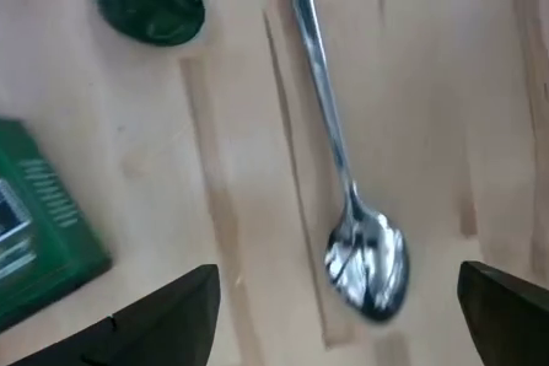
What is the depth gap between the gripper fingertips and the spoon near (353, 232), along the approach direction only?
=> around 8.4 cm
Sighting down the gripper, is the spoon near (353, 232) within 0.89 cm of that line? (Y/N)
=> N
